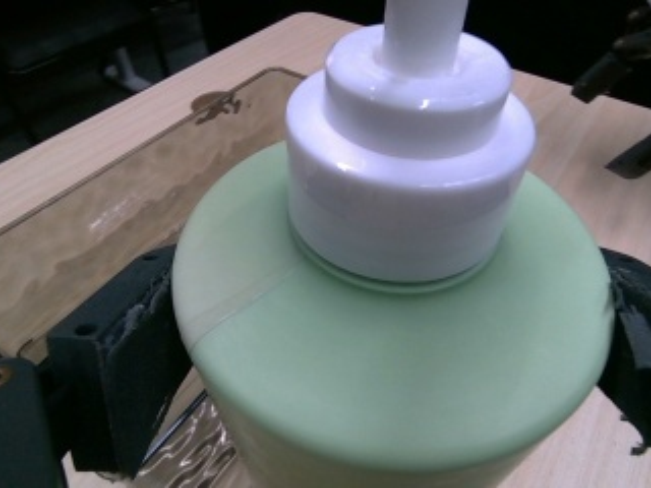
Is the distance from the camera to pixel [243, 74] greater than the distance to pixel [29, 346]? Reply YES or NO.
YES
In this picture, how far from the camera is pixel [621, 155] (millimeters)? Leave out the unit.
306
hey which is further back, pixel [178, 450] or pixel [66, 234]
pixel [66, 234]
Estimate the real-world distance between pixel [119, 242] and pixel [29, 346]. Report lengths in millimeters. Leave out the unit.
81
What is the Euclidean distance between pixel [621, 155] and pixel [66, 234] (millimeters)? Leave out the unit.
372
